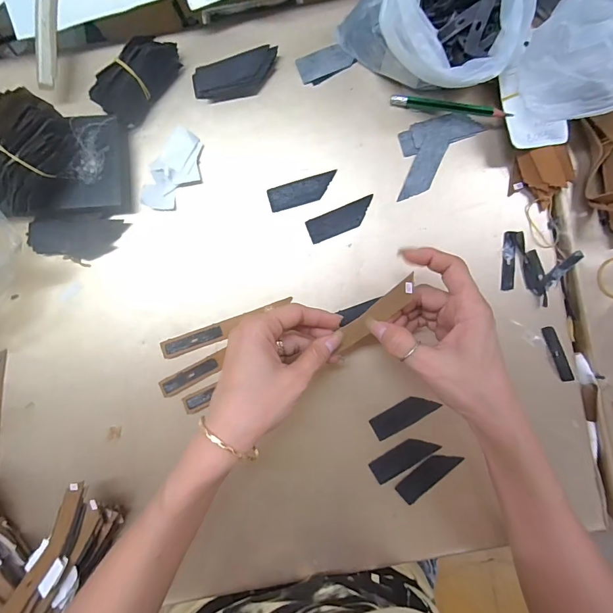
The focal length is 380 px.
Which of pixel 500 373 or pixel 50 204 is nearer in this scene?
pixel 500 373

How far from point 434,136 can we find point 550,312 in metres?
0.19

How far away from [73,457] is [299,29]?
444 mm

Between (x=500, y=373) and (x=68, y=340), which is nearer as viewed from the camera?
(x=500, y=373)

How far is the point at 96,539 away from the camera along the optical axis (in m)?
0.33

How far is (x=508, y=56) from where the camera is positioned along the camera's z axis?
28.6 centimetres

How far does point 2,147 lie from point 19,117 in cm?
2.7

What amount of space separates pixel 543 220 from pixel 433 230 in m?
0.10

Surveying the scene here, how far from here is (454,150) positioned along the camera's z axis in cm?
34.5

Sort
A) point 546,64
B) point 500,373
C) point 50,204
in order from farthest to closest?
point 50,204, point 546,64, point 500,373

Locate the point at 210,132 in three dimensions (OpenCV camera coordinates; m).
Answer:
(-0.089, -0.160, 0.345)

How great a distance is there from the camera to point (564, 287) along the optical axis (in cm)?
35.2

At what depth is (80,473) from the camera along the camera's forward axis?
13.64 inches

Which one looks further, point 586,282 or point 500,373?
point 586,282

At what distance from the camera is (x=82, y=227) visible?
34.0 cm

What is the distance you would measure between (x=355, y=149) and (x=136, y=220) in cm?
21.3

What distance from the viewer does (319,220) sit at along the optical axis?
34.7cm

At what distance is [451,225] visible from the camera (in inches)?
13.70

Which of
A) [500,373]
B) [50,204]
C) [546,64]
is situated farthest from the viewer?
[50,204]

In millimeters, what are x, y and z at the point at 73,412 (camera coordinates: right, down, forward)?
(-217, 98, 350)

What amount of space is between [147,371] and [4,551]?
7.60 inches

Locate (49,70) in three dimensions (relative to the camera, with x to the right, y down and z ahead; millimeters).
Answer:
(-221, -203, 321)

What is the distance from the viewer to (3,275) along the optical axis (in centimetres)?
31.4
